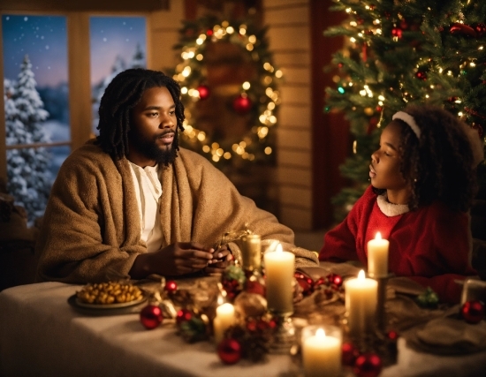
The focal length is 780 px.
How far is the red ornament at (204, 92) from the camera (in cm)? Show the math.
Opposite edges: (202, 85), (202, 99)
Actual span: about 11.2 cm
Apparent span = 99 - 85 = 14 px
Distance = focal length * actual span / apparent span = 780 * 11.2 / 14 = 624.0 cm
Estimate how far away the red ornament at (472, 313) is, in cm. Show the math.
Opposite edges: (461, 311), (484, 311)
Actual span: about 6.4 cm
Apparent span = 484 - 461 = 23 px
Distance = focal length * actual span / apparent span = 780 * 6.4 / 23 = 217.0 cm
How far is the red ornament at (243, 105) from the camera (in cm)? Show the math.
Opposite edges: (242, 94), (242, 113)
Actual span: about 15.3 cm
Apparent span = 113 - 94 = 19 px
Distance = focal length * actual span / apparent span = 780 * 15.3 / 19 = 628.1 cm
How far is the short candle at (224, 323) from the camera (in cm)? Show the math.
Opposite edges: (228, 302), (217, 344)
Actual span: about 11.3 cm
Apparent span = sqrt((228 - 217)^2 + (344 - 302)^2) = 43 px
Distance = focal length * actual span / apparent span = 780 * 11.3 / 43 = 205.0 cm
